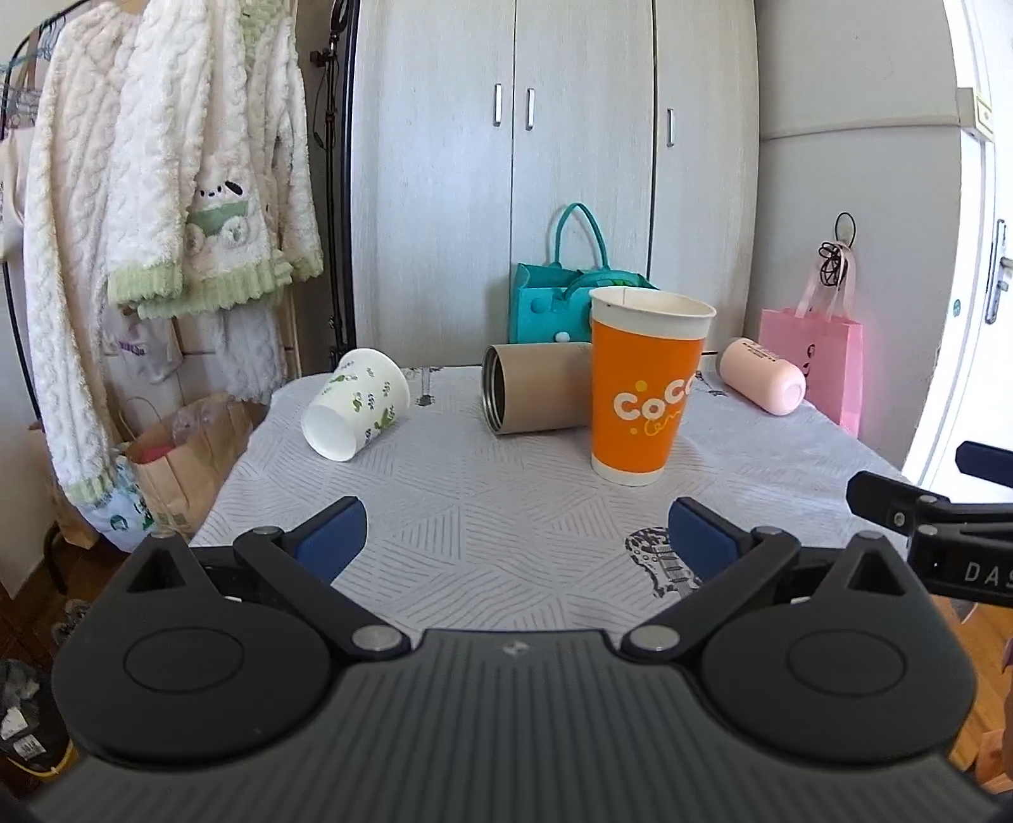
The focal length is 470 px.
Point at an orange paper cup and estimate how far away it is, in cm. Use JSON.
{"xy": [642, 386], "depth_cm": 30.1}
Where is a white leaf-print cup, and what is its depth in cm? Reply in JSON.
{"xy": [354, 404], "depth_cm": 33.9}
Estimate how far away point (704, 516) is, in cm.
11.6
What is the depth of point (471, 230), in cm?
96.4
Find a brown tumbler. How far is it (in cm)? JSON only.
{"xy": [535, 395], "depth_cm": 37.2}
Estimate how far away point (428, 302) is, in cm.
100.1
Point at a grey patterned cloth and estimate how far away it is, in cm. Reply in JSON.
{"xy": [506, 506], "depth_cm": 30.8}
